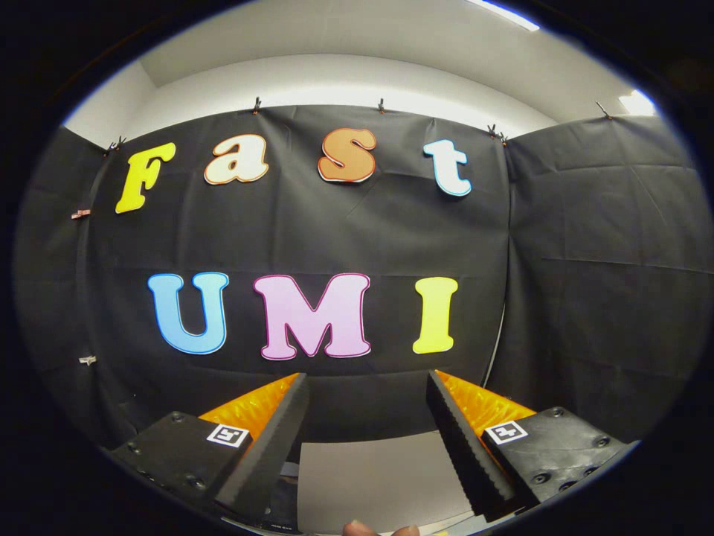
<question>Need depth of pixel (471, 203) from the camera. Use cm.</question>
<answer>approximately 83.2 centimeters</answer>
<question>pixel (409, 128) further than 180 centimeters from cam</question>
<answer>no</answer>
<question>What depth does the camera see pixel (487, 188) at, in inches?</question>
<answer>approximately 33.6 inches</answer>
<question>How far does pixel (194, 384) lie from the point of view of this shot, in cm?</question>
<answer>approximately 61.5 centimeters</answer>
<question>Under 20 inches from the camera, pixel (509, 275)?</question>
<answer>no</answer>
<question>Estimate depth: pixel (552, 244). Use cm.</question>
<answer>approximately 67.0 centimeters</answer>
